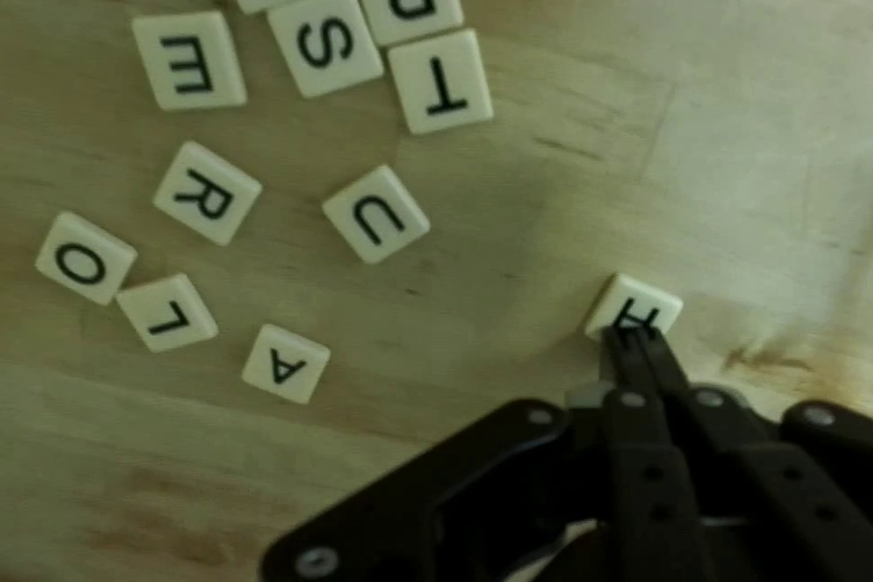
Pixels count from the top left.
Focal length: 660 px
How far should the jaws open to grab the tile @ column 185, row 43?
1.9 centimeters
